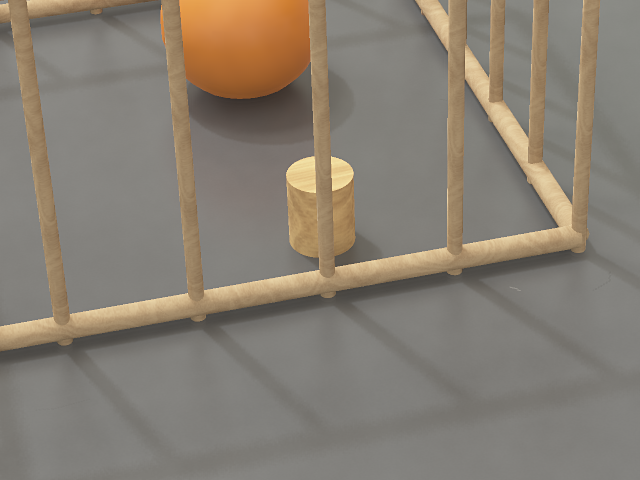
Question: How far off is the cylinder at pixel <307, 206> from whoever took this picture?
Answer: 73.9 centimeters.

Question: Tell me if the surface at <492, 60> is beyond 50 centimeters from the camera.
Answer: Yes.

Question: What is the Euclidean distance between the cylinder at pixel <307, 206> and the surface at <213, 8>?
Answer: 11.9 centimeters.

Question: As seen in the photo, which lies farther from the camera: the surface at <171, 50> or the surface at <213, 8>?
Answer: The surface at <213, 8>.

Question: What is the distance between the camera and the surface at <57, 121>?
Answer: 84.3 centimeters.

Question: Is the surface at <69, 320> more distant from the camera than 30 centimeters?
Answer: Yes.

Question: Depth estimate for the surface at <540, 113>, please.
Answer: 77.0 centimeters.

